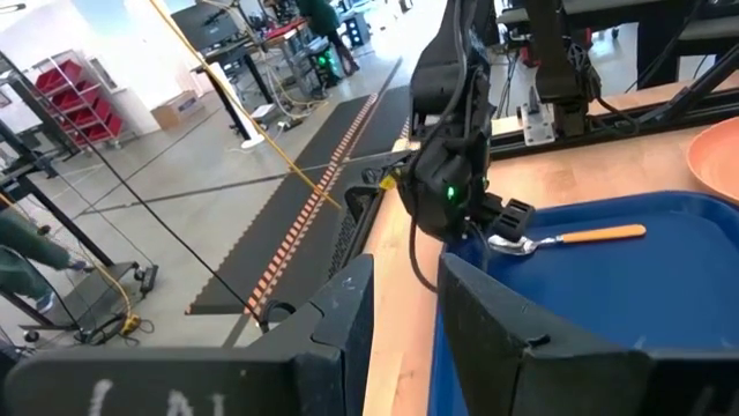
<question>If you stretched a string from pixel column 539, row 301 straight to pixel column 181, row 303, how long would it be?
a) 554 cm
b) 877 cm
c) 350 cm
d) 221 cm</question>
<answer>d)</answer>
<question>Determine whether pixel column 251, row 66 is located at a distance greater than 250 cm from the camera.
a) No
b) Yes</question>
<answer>b)</answer>
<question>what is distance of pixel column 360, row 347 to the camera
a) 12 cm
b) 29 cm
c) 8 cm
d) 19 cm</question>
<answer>c)</answer>
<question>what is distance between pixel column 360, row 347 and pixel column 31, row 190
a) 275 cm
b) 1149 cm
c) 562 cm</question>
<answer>a)</answer>
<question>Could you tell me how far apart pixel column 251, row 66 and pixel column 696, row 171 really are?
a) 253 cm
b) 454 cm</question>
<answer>b)</answer>
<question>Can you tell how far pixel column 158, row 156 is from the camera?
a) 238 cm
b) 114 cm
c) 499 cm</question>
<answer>c)</answer>
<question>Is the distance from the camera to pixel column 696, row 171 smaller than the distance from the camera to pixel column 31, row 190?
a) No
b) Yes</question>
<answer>b)</answer>
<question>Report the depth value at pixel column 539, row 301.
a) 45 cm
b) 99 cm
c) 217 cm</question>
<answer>a)</answer>
